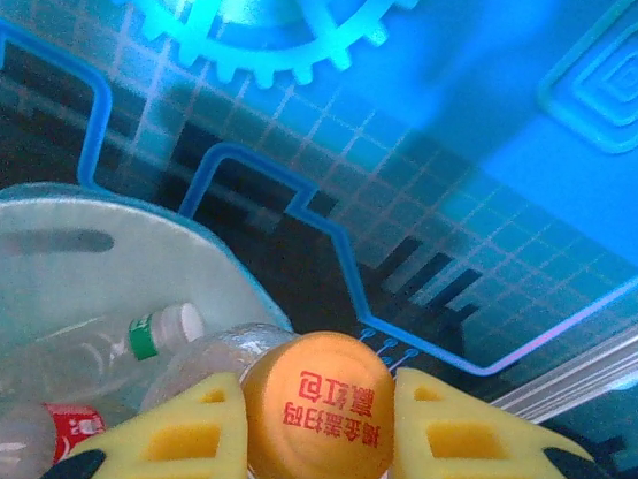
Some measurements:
Tell me whether the spot at x=330, y=8 is closer to the camera than the spot at x=623, y=422.
a: Yes b: No
a: Yes
Tell me whether the spot at x=186, y=45 is closer to the camera than the spot at x=58, y=279.
a: No b: Yes
a: No
Tell me whether the spot at x=353, y=194 is closer to the camera than the spot at x=239, y=40.
a: Yes b: No
b: No
